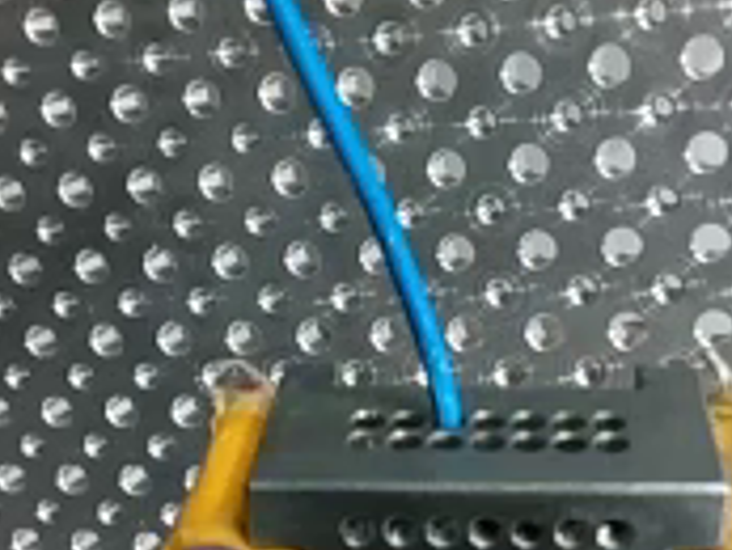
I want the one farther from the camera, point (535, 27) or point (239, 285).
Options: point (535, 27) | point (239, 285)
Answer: point (239, 285)
